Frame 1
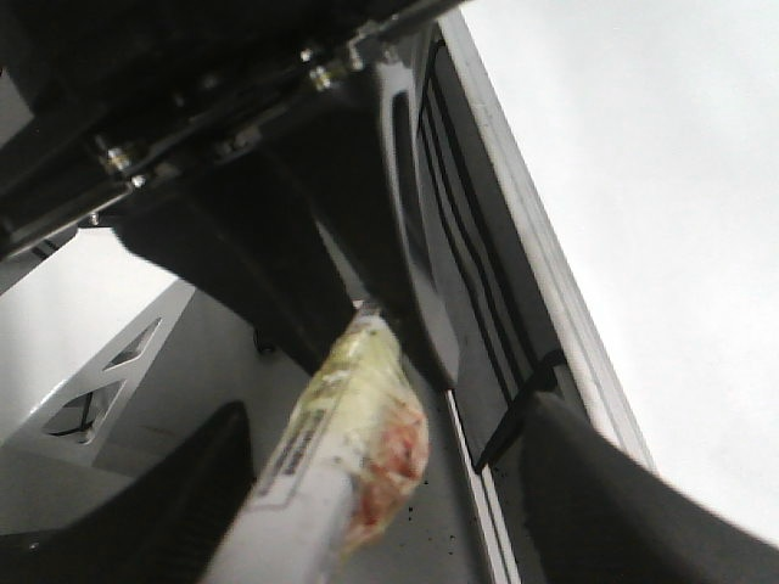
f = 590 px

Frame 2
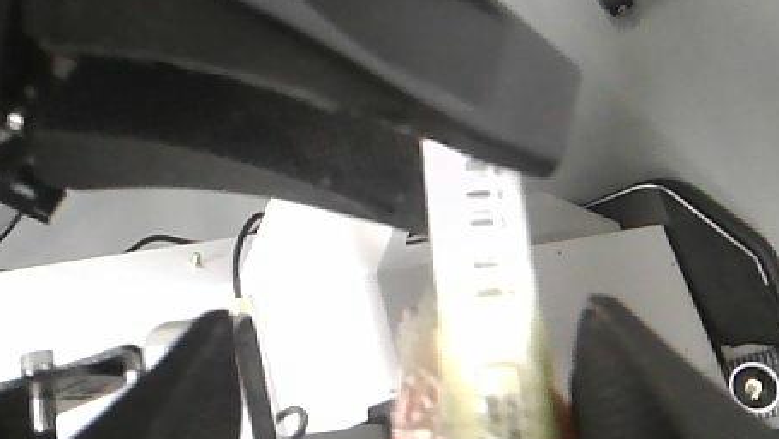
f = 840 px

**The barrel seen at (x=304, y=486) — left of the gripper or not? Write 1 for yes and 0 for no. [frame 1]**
1

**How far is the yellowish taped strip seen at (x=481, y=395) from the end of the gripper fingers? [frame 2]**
The yellowish taped strip seen at (x=481, y=395) is 1.5cm away.

